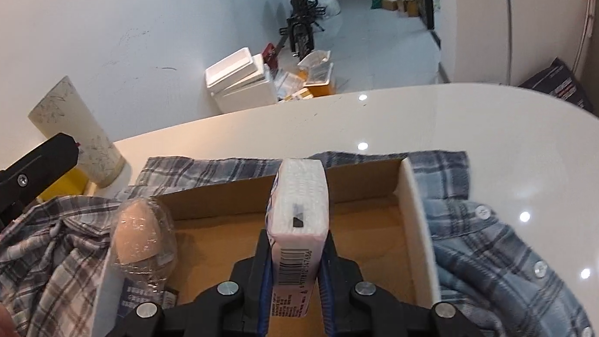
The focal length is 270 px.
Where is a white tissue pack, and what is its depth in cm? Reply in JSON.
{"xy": [298, 203], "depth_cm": 9.8}
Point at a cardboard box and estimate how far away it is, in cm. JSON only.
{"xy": [378, 219], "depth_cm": 17.2}
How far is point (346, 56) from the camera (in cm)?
184.6
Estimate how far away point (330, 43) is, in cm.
206.8
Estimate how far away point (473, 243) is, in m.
0.15
